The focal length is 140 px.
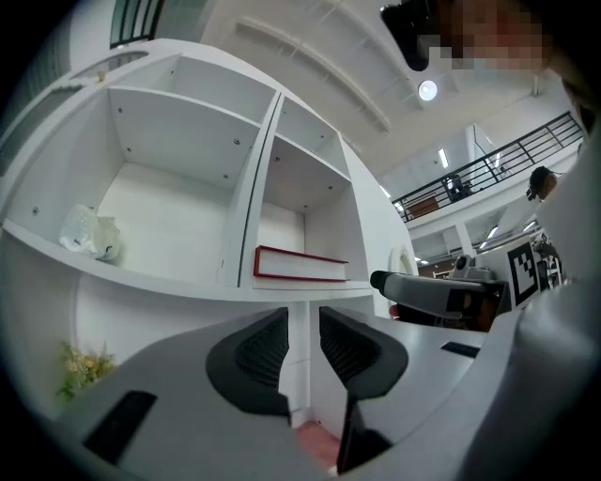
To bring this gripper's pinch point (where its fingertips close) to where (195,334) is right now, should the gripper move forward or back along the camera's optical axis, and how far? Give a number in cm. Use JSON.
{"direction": "back", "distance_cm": 5.1}

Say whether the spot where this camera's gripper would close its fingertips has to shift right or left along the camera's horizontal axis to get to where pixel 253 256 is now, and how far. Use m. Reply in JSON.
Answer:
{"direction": "left", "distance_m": 0.067}

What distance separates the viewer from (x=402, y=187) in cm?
451.6

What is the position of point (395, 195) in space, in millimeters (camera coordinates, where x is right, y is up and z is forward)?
(3629, 1658, 4772)

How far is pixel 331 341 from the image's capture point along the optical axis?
0.301 ft

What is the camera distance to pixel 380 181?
5267 mm

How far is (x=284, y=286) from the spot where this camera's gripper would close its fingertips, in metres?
0.073

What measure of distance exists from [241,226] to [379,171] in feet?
20.200

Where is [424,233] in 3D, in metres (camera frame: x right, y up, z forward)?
(3.031, 0.129, 2.848)

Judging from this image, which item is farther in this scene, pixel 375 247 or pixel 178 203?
pixel 375 247

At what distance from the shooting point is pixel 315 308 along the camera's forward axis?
42.5 cm

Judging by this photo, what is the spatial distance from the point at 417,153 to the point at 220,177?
6172 mm

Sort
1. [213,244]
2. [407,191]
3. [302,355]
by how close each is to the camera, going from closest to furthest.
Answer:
[213,244] < [302,355] < [407,191]

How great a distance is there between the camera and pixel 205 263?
31.7 cm

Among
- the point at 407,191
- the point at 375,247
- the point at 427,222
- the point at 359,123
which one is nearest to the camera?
the point at 375,247

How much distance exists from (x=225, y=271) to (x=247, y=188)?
116 mm

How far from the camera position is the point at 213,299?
123 millimetres

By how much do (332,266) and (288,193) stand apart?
0.974 feet

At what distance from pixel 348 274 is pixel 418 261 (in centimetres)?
698.5

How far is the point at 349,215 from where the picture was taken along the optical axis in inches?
14.87

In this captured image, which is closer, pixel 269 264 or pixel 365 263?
pixel 269 264

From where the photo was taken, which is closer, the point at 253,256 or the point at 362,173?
the point at 253,256

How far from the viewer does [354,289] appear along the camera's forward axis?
0.259m

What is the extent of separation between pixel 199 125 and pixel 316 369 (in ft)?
2.364

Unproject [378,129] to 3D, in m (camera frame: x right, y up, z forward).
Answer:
(2.457, 3.502, 3.522)

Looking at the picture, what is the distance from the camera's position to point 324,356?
34.9cm

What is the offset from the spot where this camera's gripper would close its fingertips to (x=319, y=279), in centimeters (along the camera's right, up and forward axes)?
(1.9, -0.7, 9.5)
